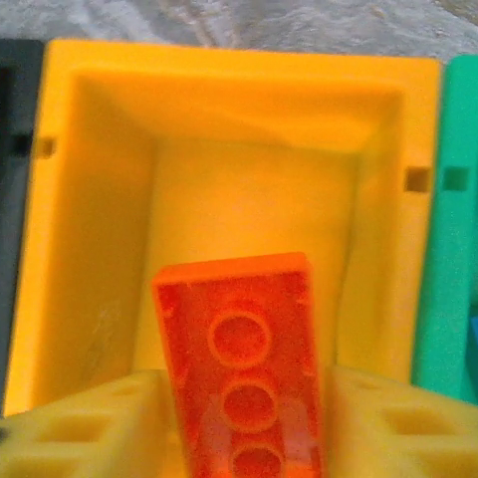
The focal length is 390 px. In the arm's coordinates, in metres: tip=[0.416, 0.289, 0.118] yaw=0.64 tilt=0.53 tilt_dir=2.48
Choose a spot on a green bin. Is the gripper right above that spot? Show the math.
Green bin: at (460, 279)
Going straight down, the gripper lands at: (245, 386)
Error right in the picture ≈ 0.056 m
Error up in the picture ≈ 0.025 m
Picture right, in the arm's axes = (cos(yaw), sin(yaw)) = (cos(0.64), sin(0.64)) = (0.802, 0.597)
Picture up, in the arm's axes = (-sin(yaw), cos(yaw)) = (-0.597, 0.802)
Move = error right × picture right + error up × picture up = 0.056 × (0.802, 0.597) + 0.025 × (-0.597, 0.802) = (0.030, 0.053) m
Goal = tip + move = (0.416, 0.289) + (0.030, 0.053) = (0.446, 0.342) m
Length of the move = √(0.030² + 0.053²) = 0.061 m
Lined up (within 0.02 m)? 0.061 ≥ 0.02, so no
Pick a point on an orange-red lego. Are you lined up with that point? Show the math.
Orange-red lego: at (240, 339)
Going straight down, the gripper lands at: (245, 386)
Error right in the picture ≈ 0.001 m
Error up in the picture ≈ 0.014 m
Picture right, in the arm's axes = (cos(yaw), sin(yaw)) = (cos(0.64), sin(0.64)) = (0.802, 0.597)
Picture up, in the arm's axes = (-sin(yaw), cos(yaw)) = (-0.597, 0.802)
Move = error right × picture right + error up × picture up = 0.001 × (0.802, 0.597) + 0.014 × (-0.597, 0.802) = (-0.008, 0.012) m
Goal = tip + move = (0.416, 0.289) + (-0.008, 0.012) = (0.408, 0.301) m
Length of the move = √((-0.008)² + 0.012²) = 0.014 m
Lined up (within 0.02 m)? 0.014 < 0.02, so yes
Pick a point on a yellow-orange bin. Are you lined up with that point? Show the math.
Yellow-orange bin: at (101, 199)
Going straight down, the gripper lands at: (245, 386)
Error right in the picture ≈ -0.060 m
Error up in the picture ≈ 0.055 m
Picture right, in the arm's axes = (cos(yaw), sin(yaw)) = (cos(0.64), sin(0.64)) = (0.802, 0.597)
Picture up, in the arm's axes = (-sin(yaw), cos(yaw)) = (-0.597, 0.802)
Move = error right × picture right + error up × picture up = -0.060 × (0.802, 0.597) + 0.055 × (-0.597, 0.802) = (-0.081, 0.008) m
Goal = tip + move = (0.416, 0.289) + (-0.081, 0.008) = (0.335, 0.297) m
Length of the move = √((-0.081)² + 0.008²) = 0.081 m
Lined up (within 0.02 m)? 0.081 ≥ 0.02, so no
